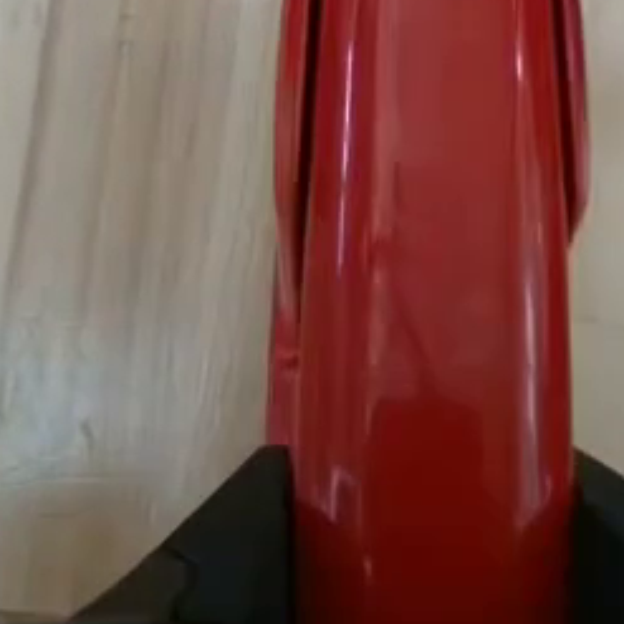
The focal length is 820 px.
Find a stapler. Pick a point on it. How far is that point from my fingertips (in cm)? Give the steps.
Where the fingertips would meet: pixel (443, 486), depth ≈ 11.0 cm
Stapler: pixel (435, 360), depth ≈ 8.7 cm
Forward = object depth - fingertip depth = 8.7 - 11.0 = -2.3 cm
Right of the fingertips ≈ -0.3 cm
Down from the fingertips ≈ -1.7 cm
Distance = sqrt(forward^2 + right^2 + down^2) = sqrt((-2.3)^2 + (-0.3)^2 + (-1.7)^2) = 2.9 cm
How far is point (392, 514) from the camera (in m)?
0.083
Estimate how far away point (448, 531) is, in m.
0.083
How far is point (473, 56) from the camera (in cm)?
9.7
